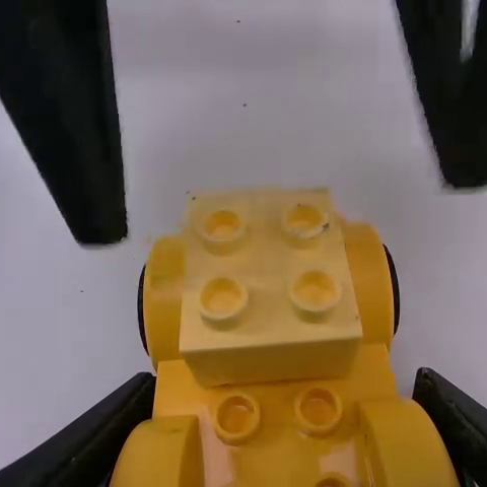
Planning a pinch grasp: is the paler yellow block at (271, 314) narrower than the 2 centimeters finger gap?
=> No
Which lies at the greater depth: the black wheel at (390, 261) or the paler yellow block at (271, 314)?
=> black wheel
